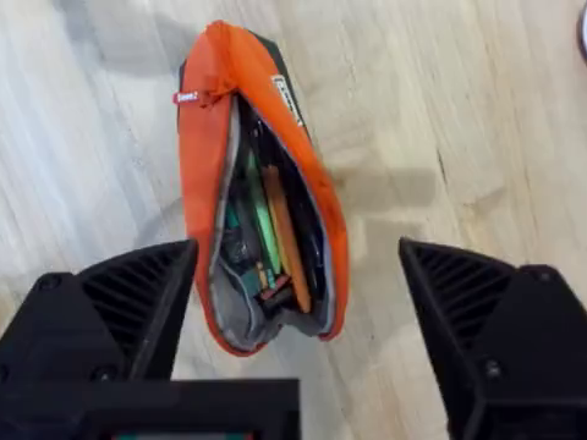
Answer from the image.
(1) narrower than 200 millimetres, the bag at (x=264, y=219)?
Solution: yes
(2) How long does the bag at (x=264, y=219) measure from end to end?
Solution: Maybe 212 millimetres.
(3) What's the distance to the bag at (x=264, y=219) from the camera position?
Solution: It's roughly 325 millimetres from the lens.
